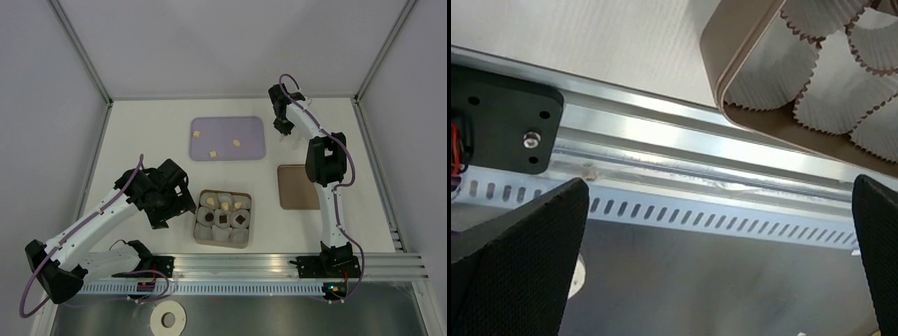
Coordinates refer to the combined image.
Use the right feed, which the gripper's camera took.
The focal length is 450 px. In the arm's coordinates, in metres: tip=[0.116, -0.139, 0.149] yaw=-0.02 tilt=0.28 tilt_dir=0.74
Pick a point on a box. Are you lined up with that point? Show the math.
Box: at (743, 39)
Going straight down, the gripper lands at: (667, 5)
Error right in the image ≈ 0.033 m
Error up in the image ≈ 0.001 m
Image right, in the arm's axes = (cos(yaw), sin(yaw)) = (cos(-0.02), sin(-0.02)) = (1.000, -0.020)
Image up, in the arm's axes = (-sin(yaw), cos(yaw)) = (0.020, 1.000)
Move = error right · image right + error up · image up = 0.033 · (1.000, -0.020) + 0.001 · (0.020, 1.000) = (0.033, 0.000) m
Target = tip + move = (0.116, -0.139) + (0.033, 0.000) = (0.149, -0.139) m
Length of the move = √(0.033² + 0.000²) = 0.033 m
Lined up (within 0.02 m)? 0.033 ≥ 0.02, so no
